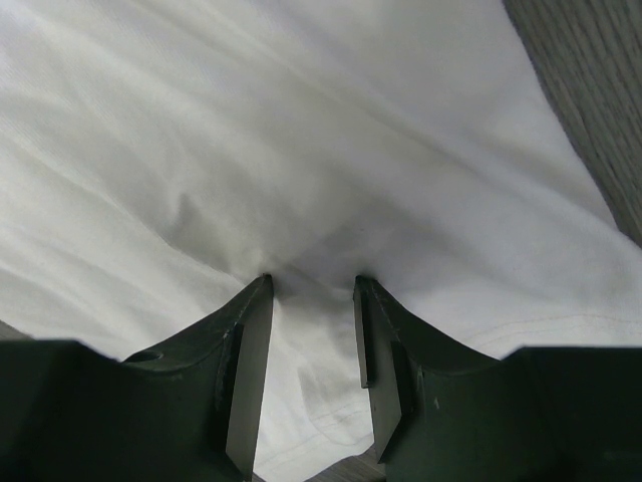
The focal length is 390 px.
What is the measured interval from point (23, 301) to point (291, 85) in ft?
0.46

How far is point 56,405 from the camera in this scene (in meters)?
0.03

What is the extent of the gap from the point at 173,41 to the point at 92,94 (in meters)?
0.03

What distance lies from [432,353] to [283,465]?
0.17 meters

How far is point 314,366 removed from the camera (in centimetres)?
17.9

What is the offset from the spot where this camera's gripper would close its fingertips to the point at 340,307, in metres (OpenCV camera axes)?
(0.010, 0.008, 0.005)

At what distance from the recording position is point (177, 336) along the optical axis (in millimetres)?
87

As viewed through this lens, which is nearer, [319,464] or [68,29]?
[68,29]

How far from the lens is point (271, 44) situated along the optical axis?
104 mm

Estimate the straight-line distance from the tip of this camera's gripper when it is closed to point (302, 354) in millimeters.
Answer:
41

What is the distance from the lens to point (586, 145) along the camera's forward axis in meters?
0.12

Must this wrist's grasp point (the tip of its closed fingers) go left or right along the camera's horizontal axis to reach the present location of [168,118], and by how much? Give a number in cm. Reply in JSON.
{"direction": "left", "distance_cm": 4.3}

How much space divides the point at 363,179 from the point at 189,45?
0.204ft

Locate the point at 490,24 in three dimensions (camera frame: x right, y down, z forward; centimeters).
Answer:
(4.4, -5.6, 10.1)

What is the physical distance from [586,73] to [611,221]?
0.180ft

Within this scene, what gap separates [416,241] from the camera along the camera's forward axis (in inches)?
5.41

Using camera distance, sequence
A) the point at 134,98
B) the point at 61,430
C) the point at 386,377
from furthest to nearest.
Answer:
1. the point at 134,98
2. the point at 386,377
3. the point at 61,430

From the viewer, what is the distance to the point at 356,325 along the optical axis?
0.482 feet

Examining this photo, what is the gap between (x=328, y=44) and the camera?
10.4 centimetres

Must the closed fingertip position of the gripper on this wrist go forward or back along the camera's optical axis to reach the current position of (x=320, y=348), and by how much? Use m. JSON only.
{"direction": "forward", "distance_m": 0.021}

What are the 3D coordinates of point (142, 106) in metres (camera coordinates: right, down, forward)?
(-0.052, -0.039, 0.113)

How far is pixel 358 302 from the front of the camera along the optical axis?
13.8cm

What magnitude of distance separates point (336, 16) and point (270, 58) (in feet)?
0.07

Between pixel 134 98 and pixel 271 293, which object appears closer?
pixel 134 98

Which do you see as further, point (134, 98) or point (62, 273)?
point (62, 273)

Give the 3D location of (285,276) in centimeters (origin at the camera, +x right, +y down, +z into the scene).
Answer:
(-1.4, 1.3, 14.7)

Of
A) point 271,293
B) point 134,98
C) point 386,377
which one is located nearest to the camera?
point 386,377
